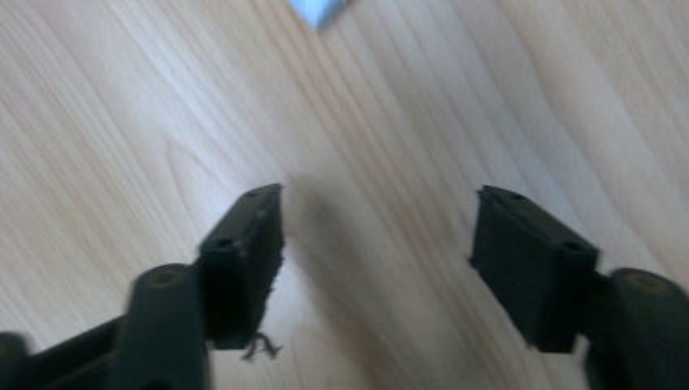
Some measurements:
Query: Please estimate how far the point at column 329, row 85 lies from the point at column 130, row 147. Answer in cm. Number only.
Result: 6.9
Query: Please estimate how far the point at column 502, row 329 lies from the point at column 286, row 207. Answer in cm. Number only.
Result: 8.5
Query: Please estimate how far the point at column 481, row 330 lies from the point at column 83, row 23. Answer in cm. Number only.
Result: 16.7
Query: The point at column 210, row 151 is how far from the camera, in cm? Number only.
Result: 11.7
Query: Guess how far the point at column 481, row 330 is from the lens. Answer in cm. Number only.
Result: 12.0
Query: Depth estimate for the point at column 83, row 23, please. Answer in cm. Number only.
Result: 11.4
Query: Estimate depth: the point at column 329, row 85. Answer in cm. Number only.
Result: 11.4
